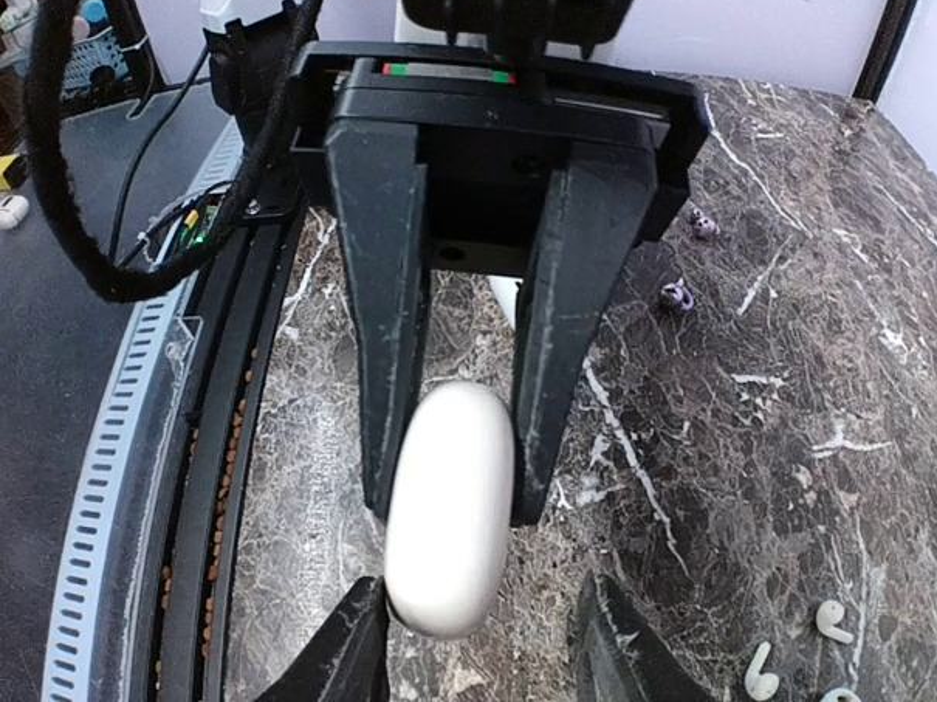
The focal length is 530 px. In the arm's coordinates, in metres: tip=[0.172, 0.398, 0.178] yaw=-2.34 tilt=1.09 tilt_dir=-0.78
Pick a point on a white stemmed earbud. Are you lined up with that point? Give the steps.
White stemmed earbud: pixel (830, 612)
Spot straight below the gripper: (482, 601)
Offset right in the image ~ 0.187 m
Offset up in the image ~ -0.007 m
Image right, in the arm's axes = (cos(yaw), sin(yaw)) = (cos(-2.34), sin(-2.34)) = (-0.696, -0.718)
Image up, in the arm's axes = (-sin(yaw), cos(yaw)) = (0.718, -0.696)
Move = offset right * image right + offset up * image up = 0.187 * (-0.696, -0.718) + (-0.007) * (0.718, -0.696) = (-0.135, -0.129) m
Goal = tip + move = (0.172, 0.398) + (-0.135, -0.129) = (0.037, 0.269) m
Length of the move = sqrt((-0.135)**2 + (-0.129)**2) = 0.187 m
Lined up (within 0.02 m)? 0.187 >= 0.02, so no
